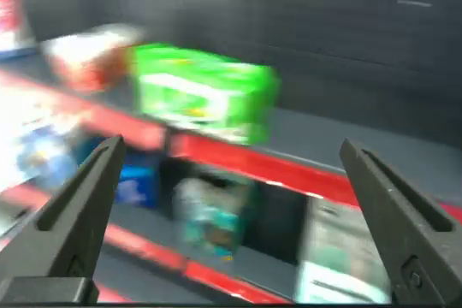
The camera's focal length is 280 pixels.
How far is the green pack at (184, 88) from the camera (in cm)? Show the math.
Real span ≈ 19.8 cm
Edges: (138, 77), (269, 109)
Span in the image = √((269 - 138)² + (109 - 77)²) = 135 px
Distance = focal length × real span / span in the image = 280 × 19.8 / 135 = 41.1 cm
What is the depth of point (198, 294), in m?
0.967
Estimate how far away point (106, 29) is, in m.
0.565
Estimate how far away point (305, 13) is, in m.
0.554
